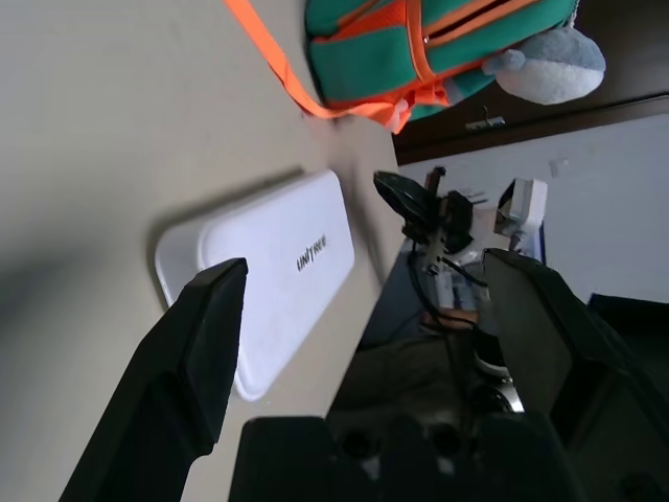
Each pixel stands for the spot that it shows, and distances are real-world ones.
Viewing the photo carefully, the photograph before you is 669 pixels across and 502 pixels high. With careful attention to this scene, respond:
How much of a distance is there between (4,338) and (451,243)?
38.0 cm

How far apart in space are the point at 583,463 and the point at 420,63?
364 millimetres

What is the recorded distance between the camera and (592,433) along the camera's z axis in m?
0.076

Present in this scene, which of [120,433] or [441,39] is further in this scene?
[441,39]

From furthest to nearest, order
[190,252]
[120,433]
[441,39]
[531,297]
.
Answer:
[441,39] → [190,252] → [531,297] → [120,433]

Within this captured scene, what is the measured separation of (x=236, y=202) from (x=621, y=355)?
19.6cm

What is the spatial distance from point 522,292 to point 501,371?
418 millimetres

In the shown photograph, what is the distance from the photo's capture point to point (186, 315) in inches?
3.61

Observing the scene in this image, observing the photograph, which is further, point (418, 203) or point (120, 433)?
point (418, 203)

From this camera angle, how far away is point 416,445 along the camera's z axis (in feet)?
0.192

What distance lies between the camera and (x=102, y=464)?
6.2cm

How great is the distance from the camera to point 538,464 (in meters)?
0.055

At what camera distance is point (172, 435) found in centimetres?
8.1

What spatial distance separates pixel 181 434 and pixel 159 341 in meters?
0.020

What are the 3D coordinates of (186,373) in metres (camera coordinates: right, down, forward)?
(-0.029, 0.023, 0.079)

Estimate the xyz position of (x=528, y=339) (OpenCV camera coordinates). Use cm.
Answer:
(4.4, 1.9, 9.4)

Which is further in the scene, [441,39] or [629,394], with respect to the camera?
[441,39]

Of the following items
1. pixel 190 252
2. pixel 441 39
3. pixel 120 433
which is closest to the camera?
pixel 120 433

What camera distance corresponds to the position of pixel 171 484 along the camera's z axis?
0.262ft

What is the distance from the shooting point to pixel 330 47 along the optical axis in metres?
0.383

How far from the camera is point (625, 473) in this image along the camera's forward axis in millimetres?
66

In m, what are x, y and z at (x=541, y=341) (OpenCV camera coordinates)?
(0.044, 0.018, 0.088)
